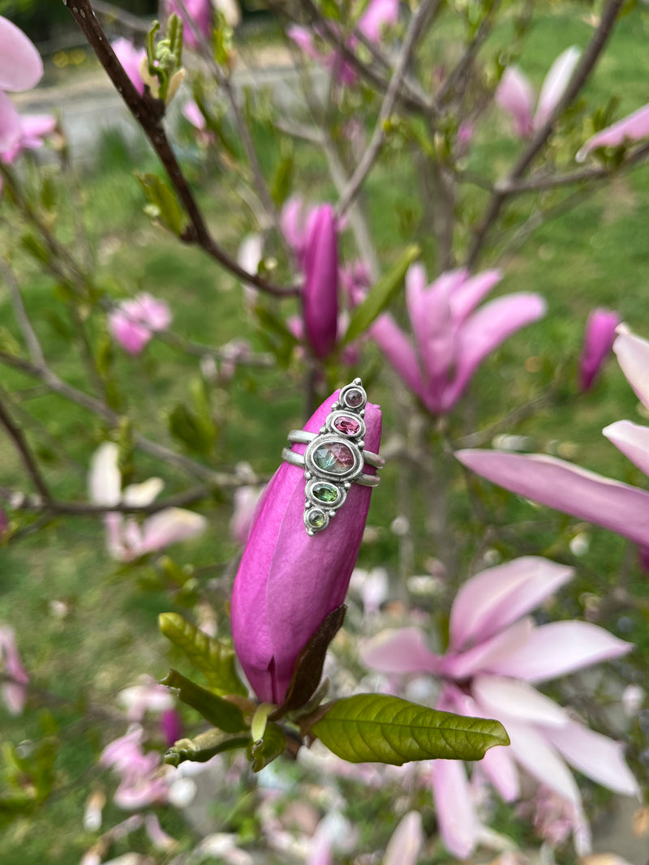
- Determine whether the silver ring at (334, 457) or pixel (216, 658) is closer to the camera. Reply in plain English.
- The nearer one is the silver ring at (334, 457).
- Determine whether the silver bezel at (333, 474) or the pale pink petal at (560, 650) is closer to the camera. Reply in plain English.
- The nearer one is the silver bezel.
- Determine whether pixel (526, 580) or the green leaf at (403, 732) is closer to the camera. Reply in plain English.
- The nearer one is the green leaf at (403, 732).
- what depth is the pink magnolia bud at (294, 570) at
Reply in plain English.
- I'd estimate 198 mm.
